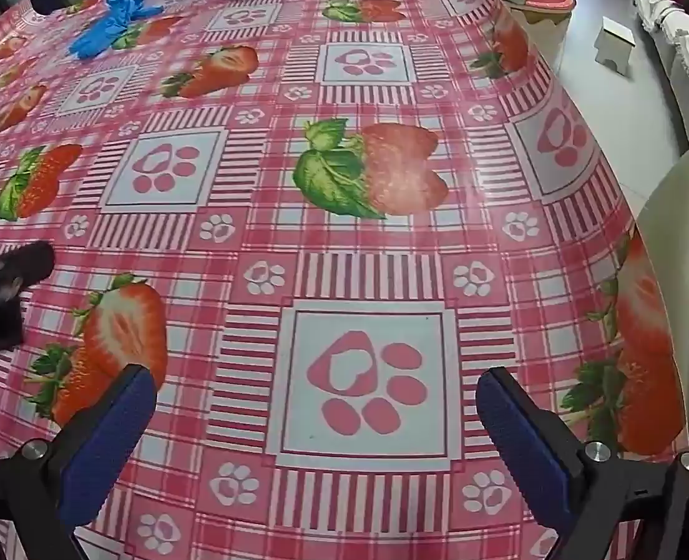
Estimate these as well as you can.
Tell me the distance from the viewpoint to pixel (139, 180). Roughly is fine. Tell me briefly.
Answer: It's 21 centimetres away.
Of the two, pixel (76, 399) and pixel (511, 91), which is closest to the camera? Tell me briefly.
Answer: Pixel (76, 399).
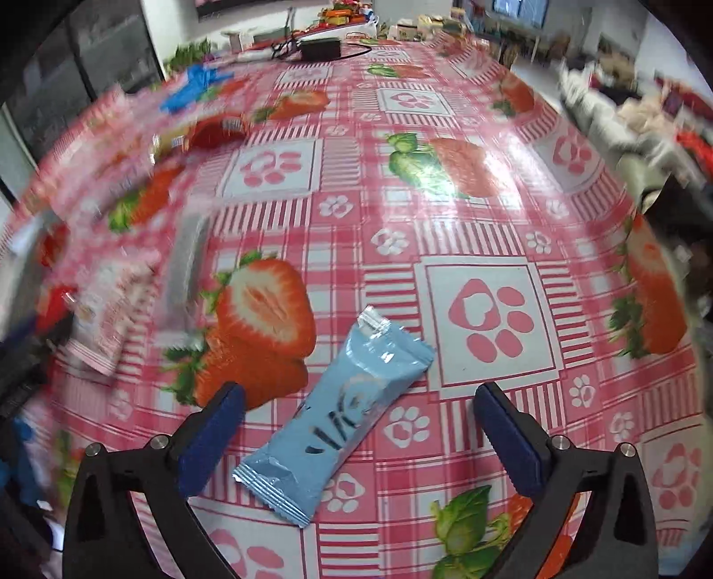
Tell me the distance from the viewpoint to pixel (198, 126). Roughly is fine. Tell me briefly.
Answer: It's 17 centimetres away.
